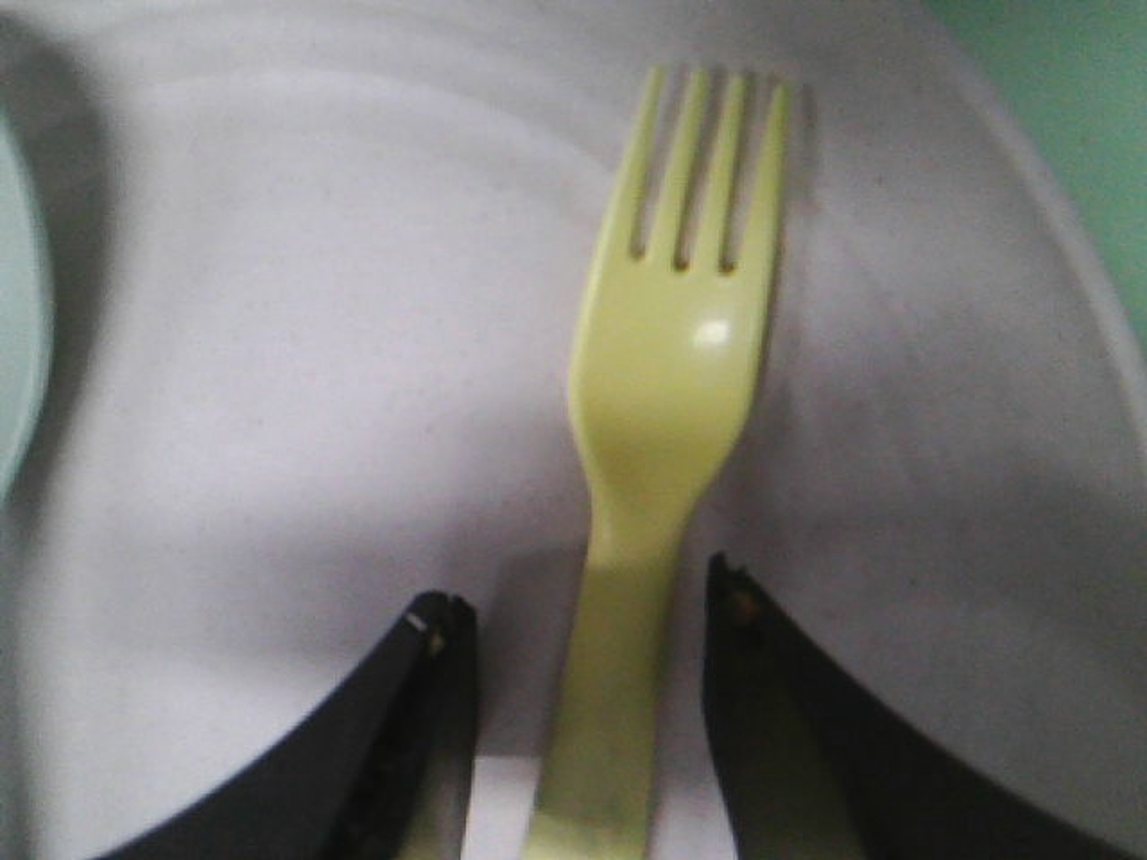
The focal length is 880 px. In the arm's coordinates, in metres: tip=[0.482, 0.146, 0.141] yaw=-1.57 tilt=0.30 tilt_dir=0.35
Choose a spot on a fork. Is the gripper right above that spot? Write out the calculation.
Fork: pixel (671, 330)
Going straight down, the gripper lands at: (592, 644)
Gap right in the picture ~ 0.011 m
Gap up in the picture ~ 0.042 m
Picture right, in the arm's axes = (cos(yaw), sin(yaw)) = (cos(-1.57), sin(-1.57)) = (0.001, -1.000)
Picture up, in the arm's axes = (-sin(yaw), cos(yaw)) = (1.000, 0.001)
Move = gap right * picture right + gap up * picture up = 0.011 * (0.001, -1.000) + 0.042 * (1.000, 0.001) = (0.042, -0.011) m
Goal = tip + move = (0.482, 0.146) + (0.042, -0.011) = (0.524, 0.135) m
Length of the move = sqrt(0.042**2 + (-0.011)**2) = 0.043 m
Lined up (within 0.02 m)? 0.043 >= 0.02, so no
